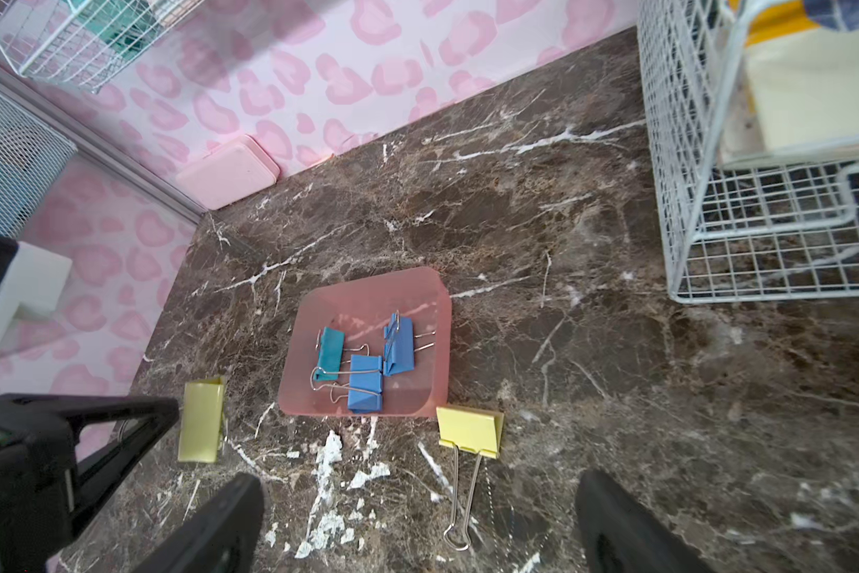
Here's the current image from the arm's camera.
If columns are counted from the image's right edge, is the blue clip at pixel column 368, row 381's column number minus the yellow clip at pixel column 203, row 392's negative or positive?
Negative

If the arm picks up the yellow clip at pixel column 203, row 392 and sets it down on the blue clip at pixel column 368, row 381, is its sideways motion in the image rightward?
Yes

